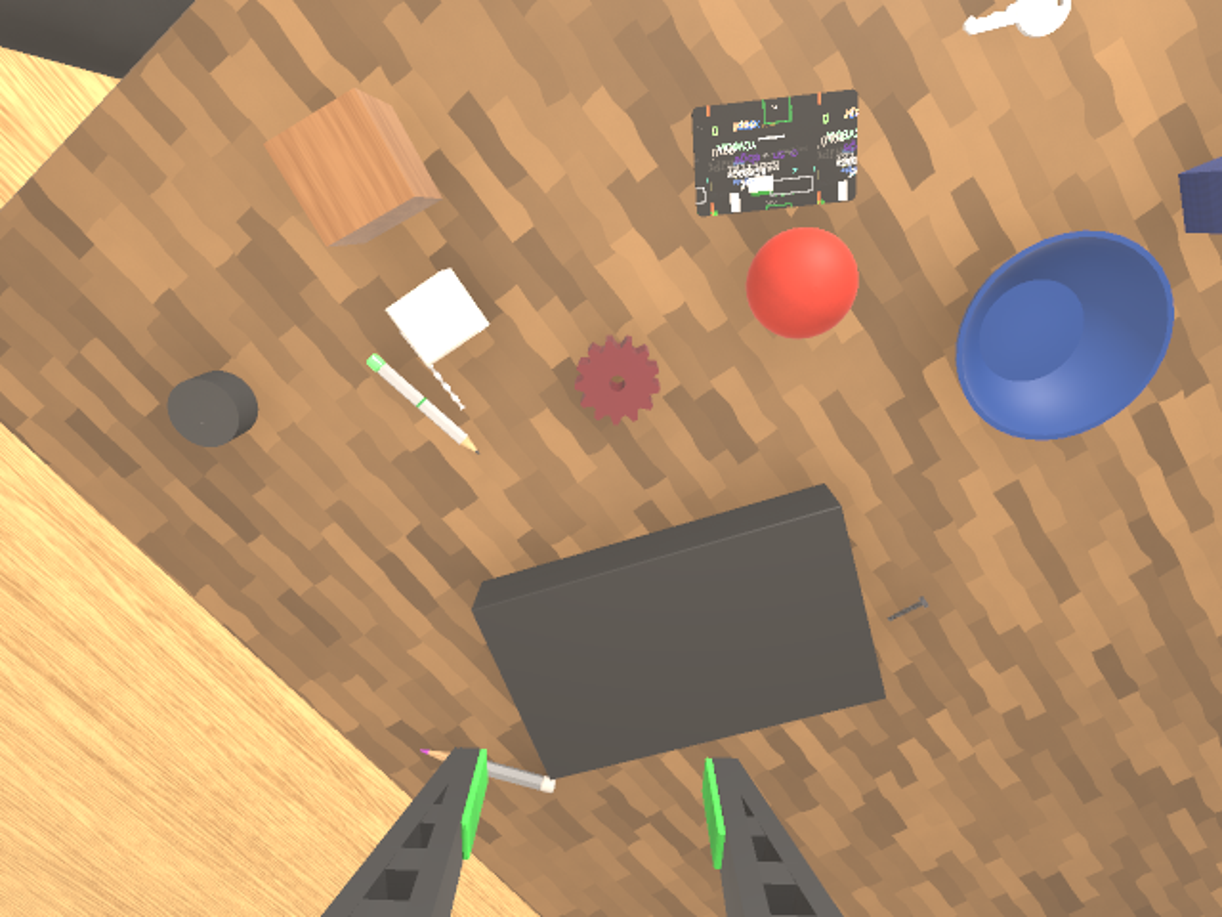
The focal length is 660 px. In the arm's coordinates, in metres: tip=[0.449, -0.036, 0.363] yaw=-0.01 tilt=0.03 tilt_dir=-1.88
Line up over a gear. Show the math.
Gear: pixel (617, 392)
Spot straight below the gripper: (616, 375)
Offset right in the picture ~ 0.001 m
Offset up in the picture ~ -0.005 m
Picture right, in the arm's axes = (cos(yaw), sin(yaw)) = (cos(-0.01), sin(-0.01)) = (1.000, -0.010)
Picture up, in the arm's axes = (-sin(yaw), cos(yaw)) = (0.010, 1.000)
Move = offset right * picture right + offset up * picture up = 0.001 * (1.000, -0.010) + (-0.005) * (0.010, 1.000) = (0.001, -0.005) m
Goal = tip + move = (0.449, -0.036) + (0.001, -0.005) = (0.450, -0.041) m
Length of the move = sqrt(0.001**2 + (-0.005)**2) = 0.005 m
Lined up before moving (within 0.02 m)? 0.005 < 0.02, so yes
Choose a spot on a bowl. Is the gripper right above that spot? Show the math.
Bowl: pixel (1064, 335)
Spot straight below the gripper: (616, 375)
Offset right in the picture ~ 0.255 m
Offset up in the picture ~ 0.035 m
Picture right, in the arm's axes = (cos(yaw), sin(yaw)) = (cos(-0.01), sin(-0.01)) = (1.000, -0.010)
Picture up, in the arm's axes = (-sin(yaw), cos(yaw)) = (0.010, 1.000)
Move = offset right * picture right + offset up * picture up = 0.255 * (1.000, -0.010) + 0.035 * (0.010, 1.000) = (0.255, 0.032) m
Goal = tip + move = (0.449, -0.036) + (0.255, 0.032) = (0.704, -0.004) m
Length of the move = sqrt(0.255**2 + 0.032**2) = 0.257 m
Lined up (within 0.02 m)? 0.257 >= 0.02, so no
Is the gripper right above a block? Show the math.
Block: pixel (438, 316)
Spot straight below the gripper: (616, 375)
Offset right in the picture ~ -0.098 m
Offset up in the picture ~ 0.036 m
Picture right, in the arm's axes = (cos(yaw), sin(yaw)) = (cos(-0.01), sin(-0.01)) = (1.000, -0.010)
Picture up, in the arm's axes = (-sin(yaw), cos(yaw)) = (0.010, 1.000)
Move = offset right * picture right + offset up * picture up = -0.098 * (1.000, -0.010) + 0.036 * (0.010, 1.000) = (-0.098, 0.037) m
Goal = tip + move = (0.449, -0.036) + (-0.098, 0.037) = (0.351, 0.001) m
Length of the move = sqrt((-0.098)**2 + 0.037**2) = 0.105 m
Lined up (within 0.02 m)? 0.105 >= 0.02, so no
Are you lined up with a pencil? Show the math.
Pencil: pixel (421, 402)
Spot straight below the gripper: (616, 375)
Offset right in the picture ~ -0.117 m
Offset up in the picture ~ -0.018 m
Picture right, in the arm's axes = (cos(yaw), sin(yaw)) = (cos(-0.01), sin(-0.01)) = (1.000, -0.010)
Picture up, in the arm's axes = (-sin(yaw), cos(yaw)) = (0.010, 1.000)
Move = offset right * picture right + offset up * picture up = -0.117 * (1.000, -0.010) + (-0.018) * (0.010, 1.000) = (-0.117, -0.017) m
Goal = tip + move = (0.449, -0.036) + (-0.117, -0.017) = (0.332, -0.053) m
Length of the move = sqrt((-0.117)**2 + (-0.017)**2) = 0.118 m
Lined up (within 0.02 m)? 0.118 >= 0.02, so no
